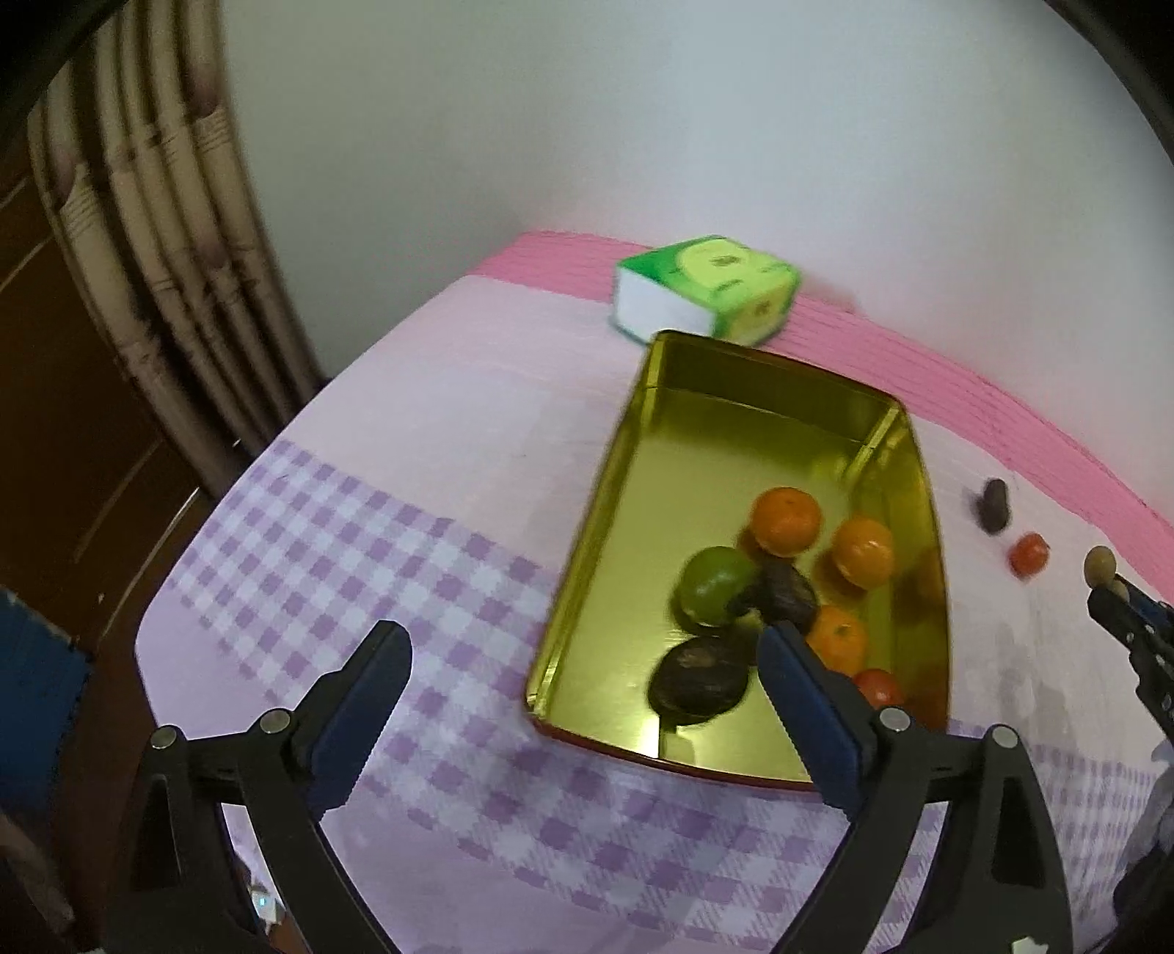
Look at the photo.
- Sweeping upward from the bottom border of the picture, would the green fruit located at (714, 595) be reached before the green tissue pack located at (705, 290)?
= yes
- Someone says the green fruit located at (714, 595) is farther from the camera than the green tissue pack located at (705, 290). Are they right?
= no
